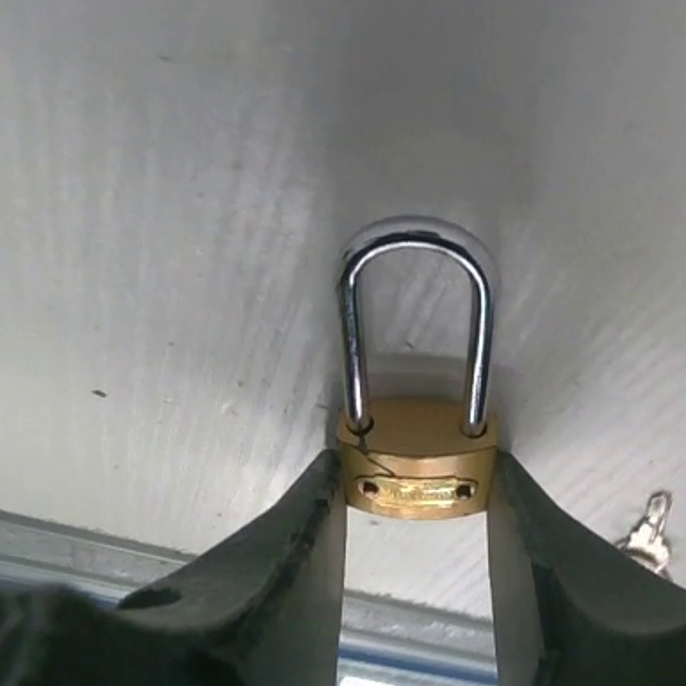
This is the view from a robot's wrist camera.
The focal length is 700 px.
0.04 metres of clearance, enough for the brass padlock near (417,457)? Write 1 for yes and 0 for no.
1
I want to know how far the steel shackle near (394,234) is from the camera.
~0.104 metres
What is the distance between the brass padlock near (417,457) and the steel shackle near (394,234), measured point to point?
~0.042 metres
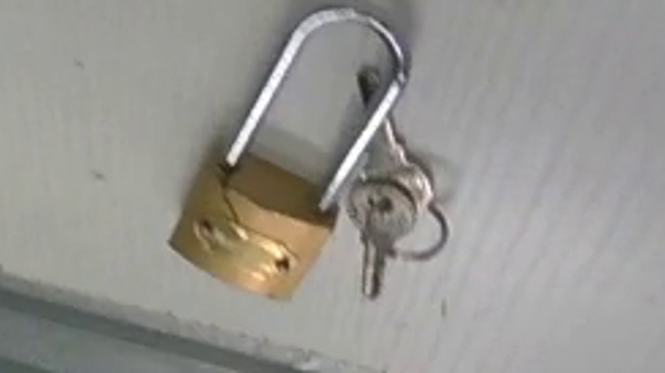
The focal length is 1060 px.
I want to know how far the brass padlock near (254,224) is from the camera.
~0.222 metres
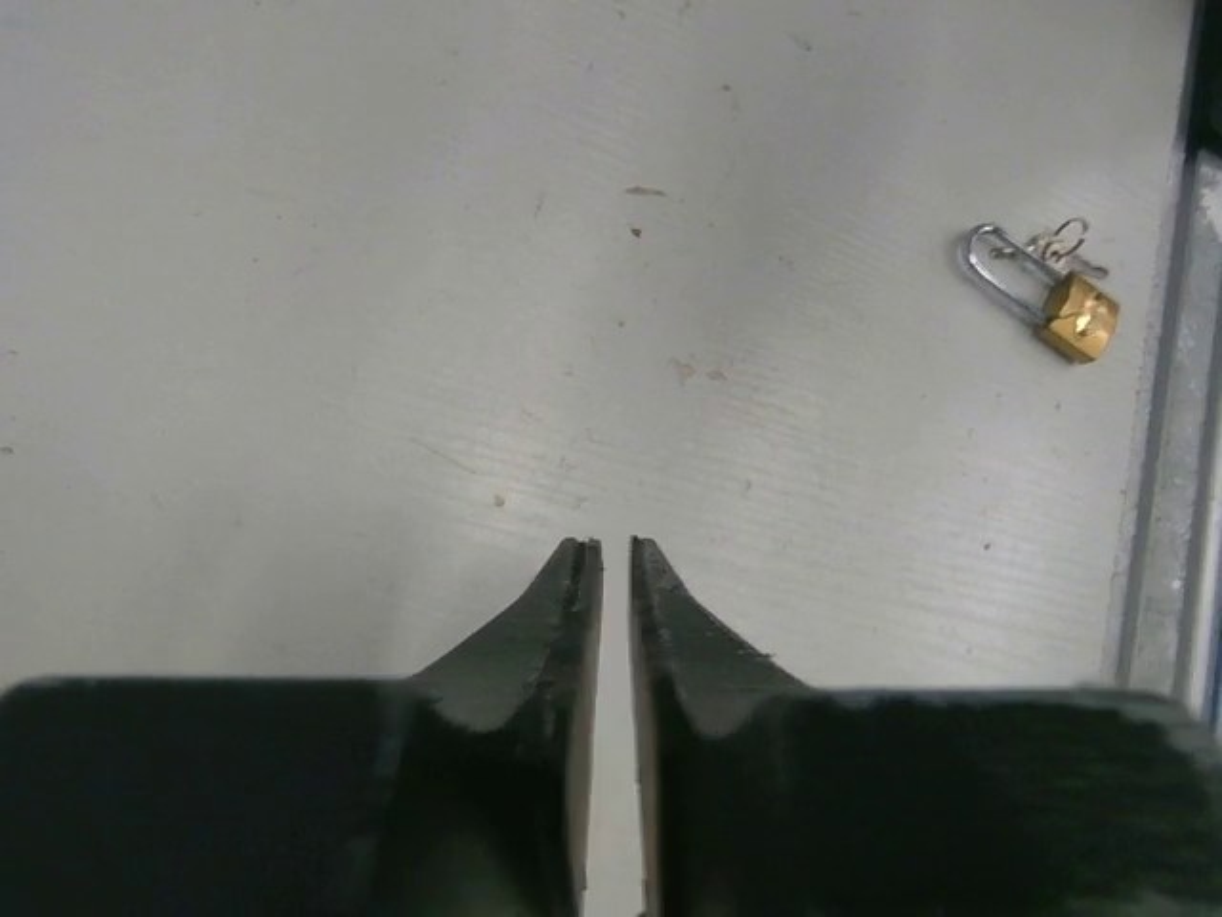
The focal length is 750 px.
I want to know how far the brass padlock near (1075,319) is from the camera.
~0.305 metres
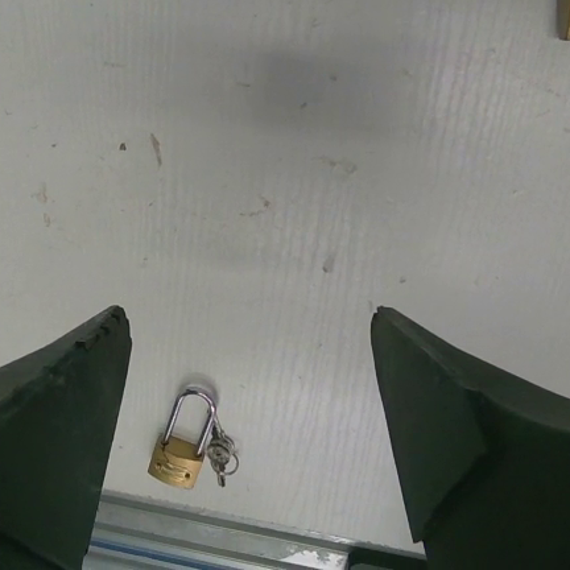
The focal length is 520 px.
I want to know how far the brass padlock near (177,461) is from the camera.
~0.302 metres
